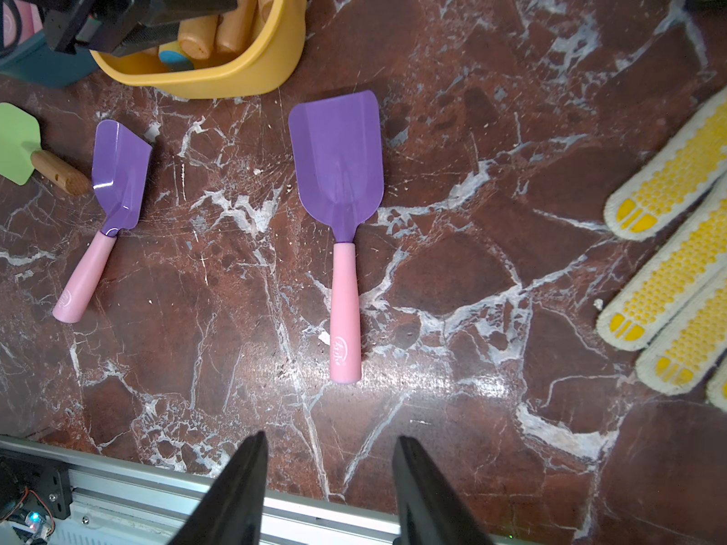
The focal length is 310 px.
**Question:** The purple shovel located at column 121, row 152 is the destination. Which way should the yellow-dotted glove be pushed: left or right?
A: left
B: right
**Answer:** A

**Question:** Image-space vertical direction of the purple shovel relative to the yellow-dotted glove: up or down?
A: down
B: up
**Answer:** B

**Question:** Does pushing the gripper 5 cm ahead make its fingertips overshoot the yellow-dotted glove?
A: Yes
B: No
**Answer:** B

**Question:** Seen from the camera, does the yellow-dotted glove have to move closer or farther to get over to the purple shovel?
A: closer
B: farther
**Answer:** B

